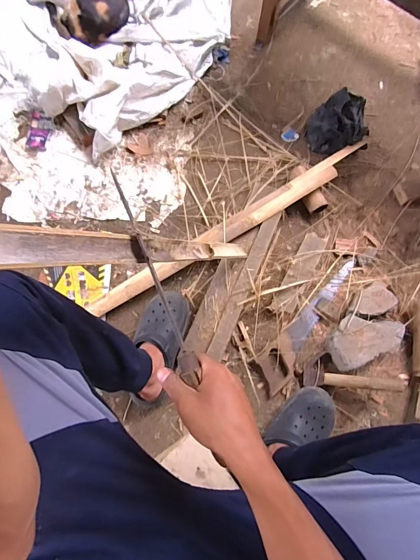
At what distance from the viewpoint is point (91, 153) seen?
991 mm

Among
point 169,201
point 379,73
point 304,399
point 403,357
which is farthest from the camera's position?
point 379,73

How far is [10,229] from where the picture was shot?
26.4 cm

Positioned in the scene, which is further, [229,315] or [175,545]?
[229,315]

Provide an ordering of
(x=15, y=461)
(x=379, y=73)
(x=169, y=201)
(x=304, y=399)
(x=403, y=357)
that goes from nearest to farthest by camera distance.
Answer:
(x=15, y=461)
(x=304, y=399)
(x=403, y=357)
(x=169, y=201)
(x=379, y=73)

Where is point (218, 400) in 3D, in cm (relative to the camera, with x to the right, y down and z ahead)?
(0.9, 12.2, 34.1)

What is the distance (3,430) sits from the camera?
0.27m

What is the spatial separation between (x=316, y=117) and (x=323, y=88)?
142 millimetres

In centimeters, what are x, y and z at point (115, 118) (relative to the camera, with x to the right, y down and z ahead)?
(-25.3, -43.4, 94.4)

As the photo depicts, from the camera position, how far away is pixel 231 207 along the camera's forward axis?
0.97 metres

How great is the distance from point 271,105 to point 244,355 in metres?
0.76

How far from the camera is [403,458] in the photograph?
409mm

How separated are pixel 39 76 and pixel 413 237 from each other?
46.52 inches

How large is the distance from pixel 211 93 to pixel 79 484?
1.03 m

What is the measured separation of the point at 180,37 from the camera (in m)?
1.07

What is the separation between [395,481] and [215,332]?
49.3 cm

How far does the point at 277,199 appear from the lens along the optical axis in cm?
90.2

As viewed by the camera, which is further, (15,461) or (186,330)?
(186,330)

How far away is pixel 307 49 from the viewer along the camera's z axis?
1.13 metres

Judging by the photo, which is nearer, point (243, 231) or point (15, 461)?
point (15, 461)

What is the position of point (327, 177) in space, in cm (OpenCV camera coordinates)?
(31.0, -26.9, 90.8)

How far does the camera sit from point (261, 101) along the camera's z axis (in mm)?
1068

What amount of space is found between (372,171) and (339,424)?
71.1cm
